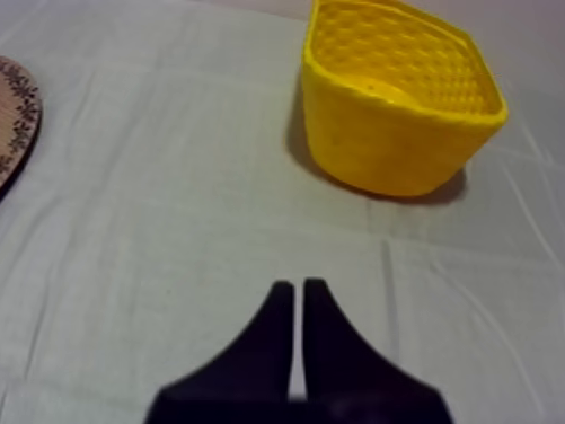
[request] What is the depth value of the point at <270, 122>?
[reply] Roughly 418 mm
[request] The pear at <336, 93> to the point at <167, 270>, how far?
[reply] The camera can't see the pear from here.
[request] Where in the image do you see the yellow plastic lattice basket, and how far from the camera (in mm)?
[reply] <386, 141>, 320 mm
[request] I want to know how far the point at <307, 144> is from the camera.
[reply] Roughly 405 mm
